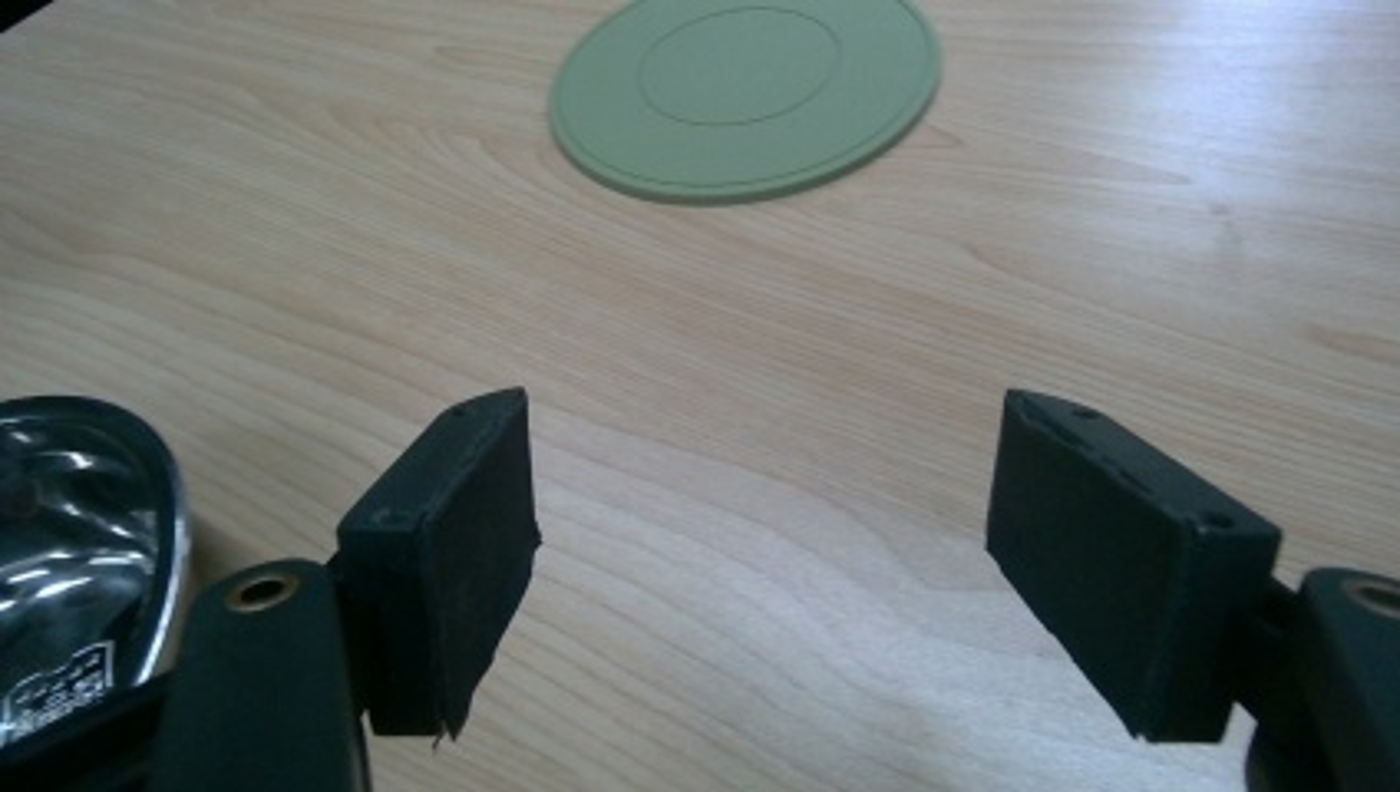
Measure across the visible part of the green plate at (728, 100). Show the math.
Physical size ≈ 15.2 cm
Edge pixels: (553, 102), (929, 102)
Apparent size = 929 − 553 = 376 px
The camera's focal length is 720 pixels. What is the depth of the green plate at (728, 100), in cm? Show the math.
Distance from the camera = focal length × physical size / apparent size = 720 × 15.2 / 376 = 29.1 cm
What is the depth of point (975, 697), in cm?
15.6
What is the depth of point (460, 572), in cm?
7.4
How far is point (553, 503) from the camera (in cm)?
19.9
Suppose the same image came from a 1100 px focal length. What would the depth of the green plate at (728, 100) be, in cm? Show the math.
Distance from the camera = focal length × physical size / apparent size = 1100 × 15.2 / 376 = 44.5 cm
